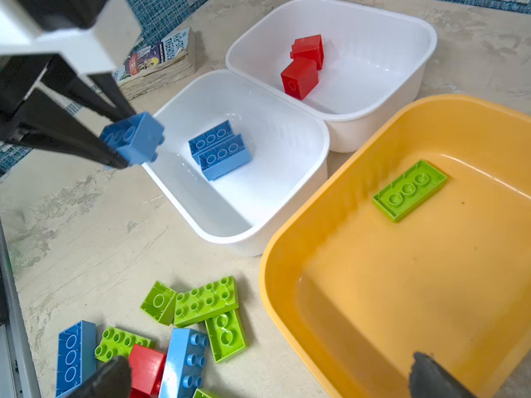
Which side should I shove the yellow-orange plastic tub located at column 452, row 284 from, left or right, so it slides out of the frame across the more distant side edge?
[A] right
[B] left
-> [A] right
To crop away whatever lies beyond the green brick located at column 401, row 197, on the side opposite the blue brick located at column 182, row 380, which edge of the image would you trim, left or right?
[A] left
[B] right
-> [B] right
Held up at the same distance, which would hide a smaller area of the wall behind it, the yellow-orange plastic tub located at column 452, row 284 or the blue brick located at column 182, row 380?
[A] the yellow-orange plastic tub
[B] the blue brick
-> [B] the blue brick
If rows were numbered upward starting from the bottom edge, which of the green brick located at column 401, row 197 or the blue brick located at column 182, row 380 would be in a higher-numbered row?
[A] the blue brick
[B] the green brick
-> [B] the green brick
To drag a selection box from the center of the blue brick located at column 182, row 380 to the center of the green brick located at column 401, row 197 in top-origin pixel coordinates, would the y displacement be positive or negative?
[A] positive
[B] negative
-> [B] negative
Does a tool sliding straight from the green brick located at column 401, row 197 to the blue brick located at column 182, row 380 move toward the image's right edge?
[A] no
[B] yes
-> [A] no
